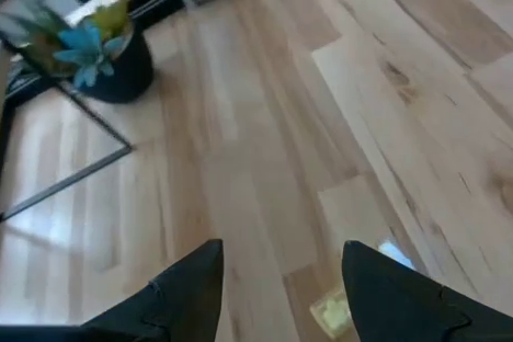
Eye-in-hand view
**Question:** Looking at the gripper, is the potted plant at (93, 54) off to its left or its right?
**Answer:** Left.

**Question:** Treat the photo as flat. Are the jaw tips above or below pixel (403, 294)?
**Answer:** Above.

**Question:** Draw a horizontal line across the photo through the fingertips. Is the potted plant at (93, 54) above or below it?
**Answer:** Above.

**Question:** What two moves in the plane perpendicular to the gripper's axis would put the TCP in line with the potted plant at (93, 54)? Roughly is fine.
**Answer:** 0.17m left and 0.07m up.

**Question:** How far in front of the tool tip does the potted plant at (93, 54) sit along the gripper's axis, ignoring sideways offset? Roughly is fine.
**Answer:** Approximately 0.27m.

